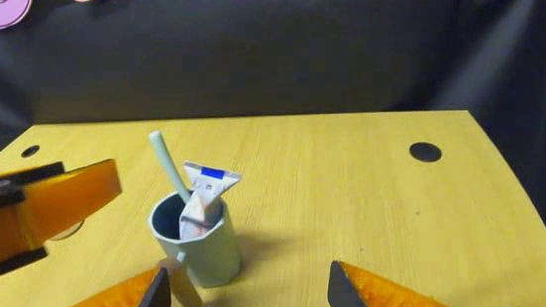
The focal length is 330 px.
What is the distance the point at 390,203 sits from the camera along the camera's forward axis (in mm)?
407

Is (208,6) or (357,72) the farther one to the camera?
(357,72)

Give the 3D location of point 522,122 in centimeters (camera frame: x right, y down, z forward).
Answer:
(57.7, -6.8, 56.3)

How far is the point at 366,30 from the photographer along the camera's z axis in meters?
0.51

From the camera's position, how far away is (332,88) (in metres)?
0.60

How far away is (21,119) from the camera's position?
2.220 ft

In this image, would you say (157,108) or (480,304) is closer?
(480,304)

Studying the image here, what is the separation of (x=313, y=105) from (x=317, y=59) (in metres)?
0.11

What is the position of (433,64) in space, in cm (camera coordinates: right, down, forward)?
(31.6, -18.9, 54.2)

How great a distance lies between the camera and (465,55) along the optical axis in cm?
52.6

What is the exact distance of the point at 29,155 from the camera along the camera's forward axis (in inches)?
24.78

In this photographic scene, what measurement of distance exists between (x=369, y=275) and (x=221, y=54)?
1.739 feet

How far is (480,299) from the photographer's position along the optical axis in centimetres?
25.2

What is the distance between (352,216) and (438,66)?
0.39 m

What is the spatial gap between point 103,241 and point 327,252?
0.996ft

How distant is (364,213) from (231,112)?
1.235 feet

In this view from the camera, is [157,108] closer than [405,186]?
No

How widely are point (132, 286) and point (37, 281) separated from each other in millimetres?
349

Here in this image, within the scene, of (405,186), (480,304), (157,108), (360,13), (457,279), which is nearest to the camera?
(480,304)

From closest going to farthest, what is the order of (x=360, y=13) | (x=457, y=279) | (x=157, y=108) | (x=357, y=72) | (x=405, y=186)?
1. (x=457, y=279)
2. (x=405, y=186)
3. (x=360, y=13)
4. (x=357, y=72)
5. (x=157, y=108)

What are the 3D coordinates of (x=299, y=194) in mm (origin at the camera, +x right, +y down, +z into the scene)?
(39, 67, 450)

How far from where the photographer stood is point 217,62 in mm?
575

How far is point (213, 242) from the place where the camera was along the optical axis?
0.28 m
